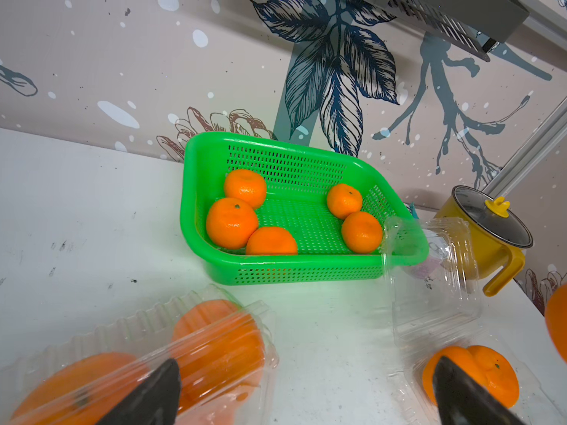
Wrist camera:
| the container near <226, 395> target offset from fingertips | 5cm left; 8cm down; 4cm forward. |
